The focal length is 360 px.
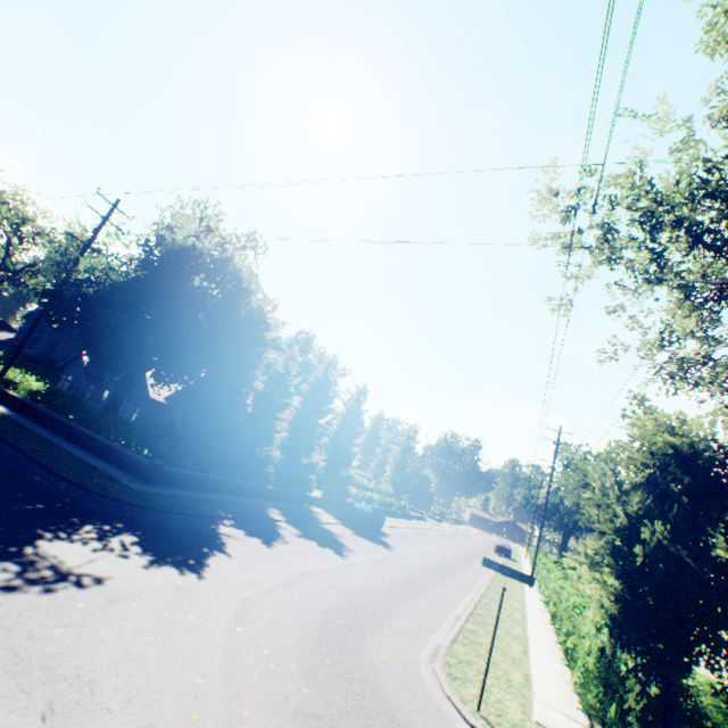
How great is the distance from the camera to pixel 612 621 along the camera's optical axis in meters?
5.99

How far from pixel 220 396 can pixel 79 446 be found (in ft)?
21.1

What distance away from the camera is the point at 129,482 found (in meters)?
13.6

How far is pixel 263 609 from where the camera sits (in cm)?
766

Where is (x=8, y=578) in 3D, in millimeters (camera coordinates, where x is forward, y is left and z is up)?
(5598, 5466, -3297)

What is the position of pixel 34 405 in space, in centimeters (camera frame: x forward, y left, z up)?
(1970, 1783, -225)

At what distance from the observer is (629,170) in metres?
14.1

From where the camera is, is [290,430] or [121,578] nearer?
[121,578]

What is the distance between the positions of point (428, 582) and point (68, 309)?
75.6ft

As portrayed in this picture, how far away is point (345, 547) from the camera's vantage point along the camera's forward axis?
16.7 meters

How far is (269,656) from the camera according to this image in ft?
19.8

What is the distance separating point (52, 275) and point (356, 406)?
2193 centimetres

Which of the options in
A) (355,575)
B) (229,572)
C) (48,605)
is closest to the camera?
(48,605)

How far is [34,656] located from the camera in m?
4.33

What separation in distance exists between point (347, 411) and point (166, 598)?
25789mm

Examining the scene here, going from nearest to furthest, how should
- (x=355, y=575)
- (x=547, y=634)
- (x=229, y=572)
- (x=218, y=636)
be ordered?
(x=218, y=636), (x=229, y=572), (x=355, y=575), (x=547, y=634)

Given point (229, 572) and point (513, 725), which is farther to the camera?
point (229, 572)

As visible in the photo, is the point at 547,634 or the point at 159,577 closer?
the point at 159,577

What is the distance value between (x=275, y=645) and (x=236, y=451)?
13312 mm

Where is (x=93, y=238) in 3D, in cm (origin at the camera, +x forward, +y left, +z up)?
(1858, 1379, 642)

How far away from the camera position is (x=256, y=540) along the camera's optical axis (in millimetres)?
12578

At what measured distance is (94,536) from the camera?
8164mm

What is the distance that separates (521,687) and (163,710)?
26.0 ft
